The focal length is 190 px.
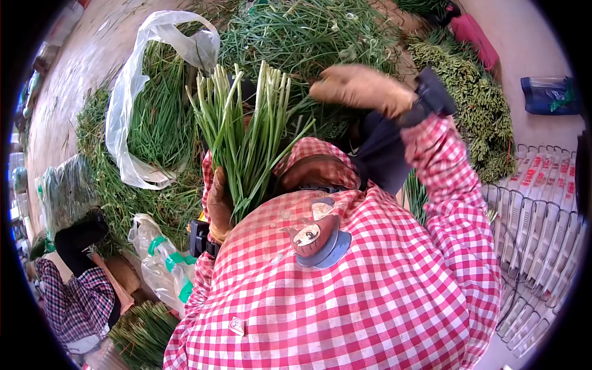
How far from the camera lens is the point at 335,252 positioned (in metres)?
0.177

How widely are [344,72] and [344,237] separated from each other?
8.74 inches

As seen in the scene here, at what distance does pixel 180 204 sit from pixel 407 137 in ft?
2.696

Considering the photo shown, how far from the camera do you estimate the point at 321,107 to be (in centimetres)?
49.4

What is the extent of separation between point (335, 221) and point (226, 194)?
0.178 m

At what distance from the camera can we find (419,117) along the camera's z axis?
197 millimetres

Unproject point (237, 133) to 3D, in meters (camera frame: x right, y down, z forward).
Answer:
(-0.096, -0.069, 0.274)

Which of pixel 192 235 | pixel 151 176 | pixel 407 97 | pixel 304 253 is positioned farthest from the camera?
pixel 151 176

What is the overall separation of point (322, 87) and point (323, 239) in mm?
189

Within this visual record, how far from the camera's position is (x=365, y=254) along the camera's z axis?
0.155 metres

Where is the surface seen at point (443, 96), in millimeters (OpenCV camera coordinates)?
(182, -105, 176)

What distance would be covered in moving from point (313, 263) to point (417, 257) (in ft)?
0.359

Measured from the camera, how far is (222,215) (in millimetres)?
285

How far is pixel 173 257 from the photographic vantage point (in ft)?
1.865

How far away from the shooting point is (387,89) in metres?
0.199

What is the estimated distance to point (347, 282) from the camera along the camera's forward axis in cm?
13.2

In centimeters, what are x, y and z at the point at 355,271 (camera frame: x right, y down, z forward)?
(4.6, 7.7, 14.1)

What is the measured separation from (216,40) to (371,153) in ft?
1.770

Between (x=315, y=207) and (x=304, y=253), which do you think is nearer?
(x=304, y=253)

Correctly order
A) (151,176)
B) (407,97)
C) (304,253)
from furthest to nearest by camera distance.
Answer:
1. (151,176)
2. (407,97)
3. (304,253)

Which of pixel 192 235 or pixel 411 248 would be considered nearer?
pixel 411 248

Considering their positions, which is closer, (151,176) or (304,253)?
(304,253)

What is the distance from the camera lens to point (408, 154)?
25.2 cm
